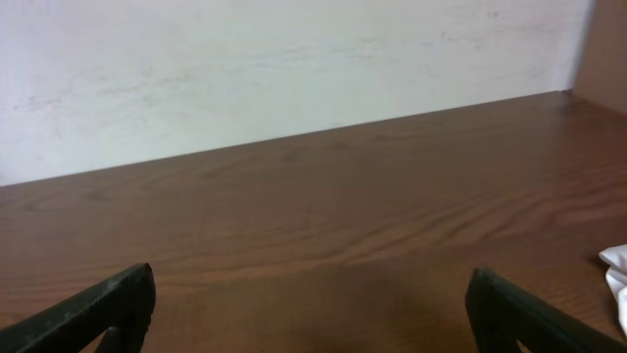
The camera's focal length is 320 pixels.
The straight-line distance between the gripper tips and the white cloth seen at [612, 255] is 30.2 centimetres.
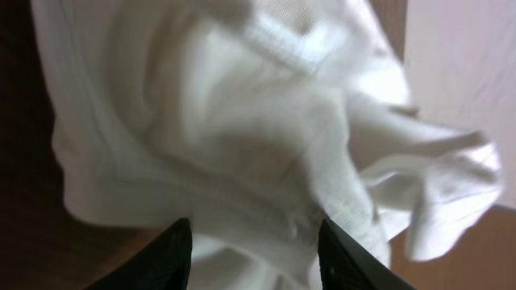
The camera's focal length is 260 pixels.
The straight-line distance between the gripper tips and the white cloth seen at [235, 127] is 4.1 centimetres.
